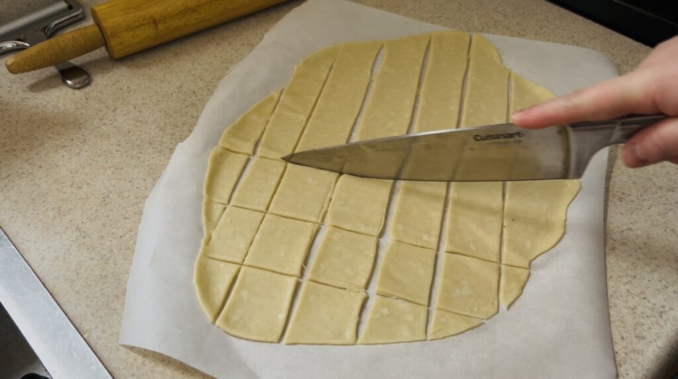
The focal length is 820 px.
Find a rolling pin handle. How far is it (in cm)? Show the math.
Pixel: (57, 50)
Opposite edges: (6, 67), (102, 34)
Size in the image = √((102 - 6)² + (67 - 34)²) = 102 px
True size ≈ 8.9 cm
Distance from the camera = focal length · true size / size in the image = 820 · 8.9 / 102 = 71.5 cm
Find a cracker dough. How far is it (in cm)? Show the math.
Pixel: (362, 204)
Opposite edges: (196, 288), (549, 96)
Size in the image = √((549 - 196)² + (288 - 96)²) = 402 px
True size ≈ 31.2 cm
Distance from the camera = focal length · true size / size in the image = 820 · 31.2 / 402 = 63.6 cm
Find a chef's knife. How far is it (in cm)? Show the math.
Pixel: (478, 153)
Opposite edges: (283, 158), (662, 118)
Size in the image = √((662 - 283)² + (158 - 118)²) = 381 px
True size ≈ 28.7 cm
Distance from the camera = focal length · true size / size in the image = 820 · 28.7 / 381 = 61.8 cm
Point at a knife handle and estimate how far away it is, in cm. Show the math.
Pixel: (616, 128)
Opposite edges: (575, 133), (668, 117)
Size in the image = √((668 - 575)² + (133 - 117)²) = 94 px
True size ≈ 6.3 cm
Distance from the camera = focal length · true size / size in the image = 820 · 6.3 / 94 = 55.0 cm
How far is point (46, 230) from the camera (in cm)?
63.0
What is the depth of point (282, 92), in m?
0.72
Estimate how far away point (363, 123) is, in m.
0.69
